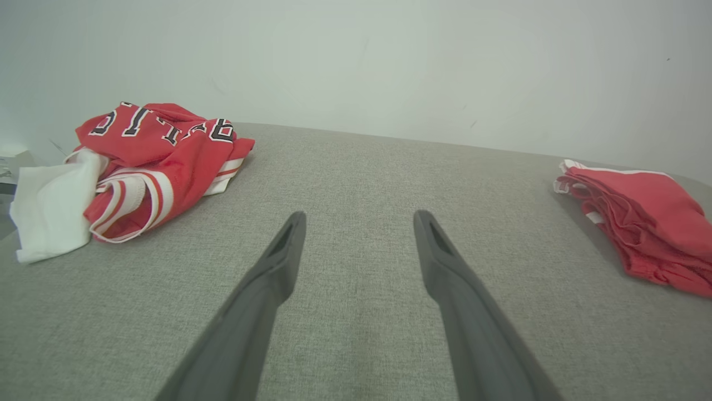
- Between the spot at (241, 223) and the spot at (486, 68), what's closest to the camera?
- the spot at (241, 223)
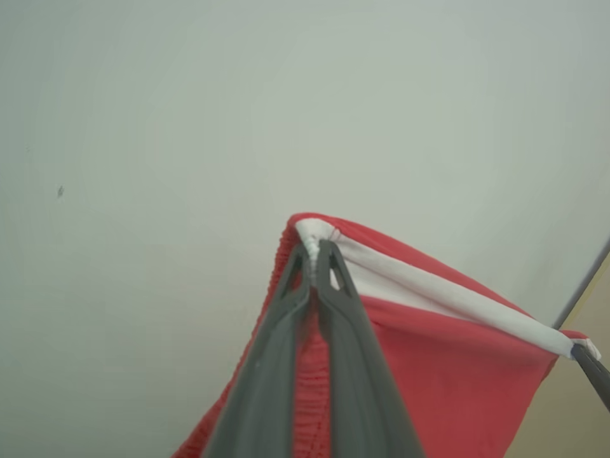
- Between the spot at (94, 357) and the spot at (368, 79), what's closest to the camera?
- the spot at (94, 357)
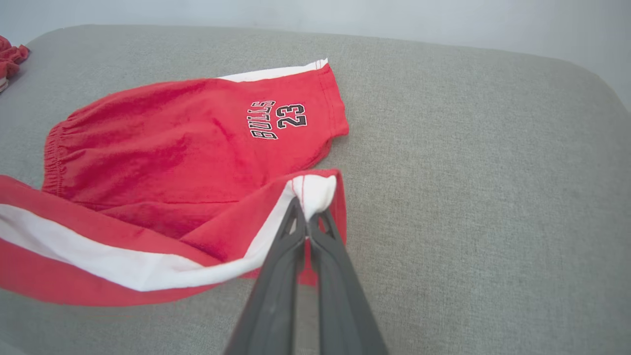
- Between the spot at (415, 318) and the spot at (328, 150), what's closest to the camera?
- the spot at (415, 318)
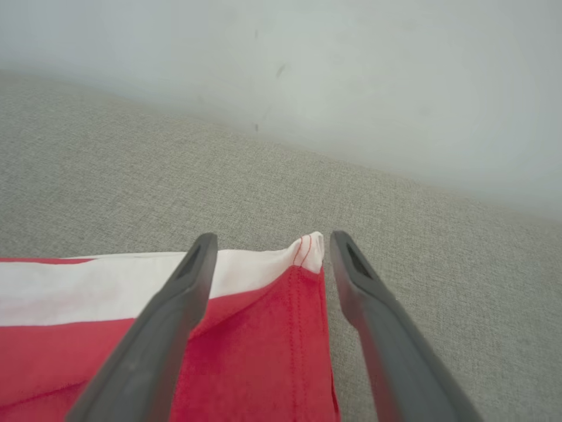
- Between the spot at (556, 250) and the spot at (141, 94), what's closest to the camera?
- the spot at (556, 250)
